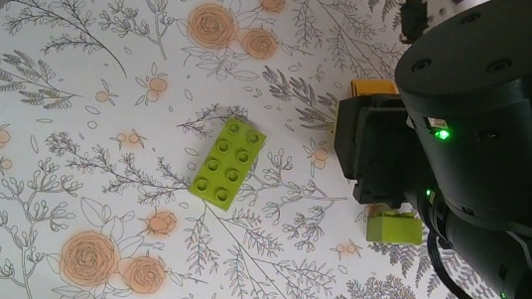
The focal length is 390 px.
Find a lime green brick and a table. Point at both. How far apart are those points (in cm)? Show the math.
Lime green brick: at (228, 164), depth ~ 28.3 cm
Table: at (89, 64), depth ~ 29.4 cm
Gap in the image plane ~ 13.4 cm
Depth gap = 29.4 - 28.3 = 1.1 cm
Total distance = sqrt(gap in the image plane**2 + depth gap**2) = sqrt(13.4**2 + 1.1**2) = 13.4 cm
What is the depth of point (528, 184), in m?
0.116
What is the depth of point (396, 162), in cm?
23.0
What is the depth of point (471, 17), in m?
0.131
